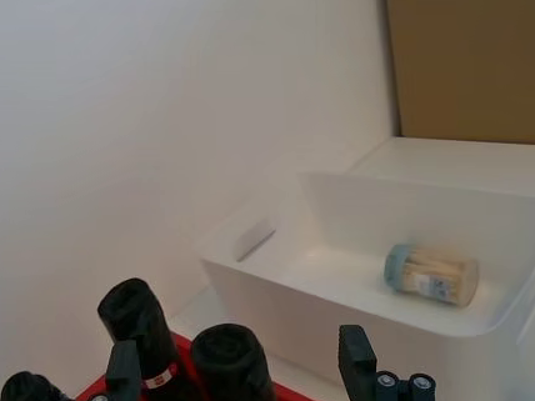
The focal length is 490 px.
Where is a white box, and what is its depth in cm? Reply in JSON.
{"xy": [295, 262], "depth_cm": 62.3}
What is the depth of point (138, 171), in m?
0.550
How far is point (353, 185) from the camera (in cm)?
56.1
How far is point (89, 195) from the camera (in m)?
0.513
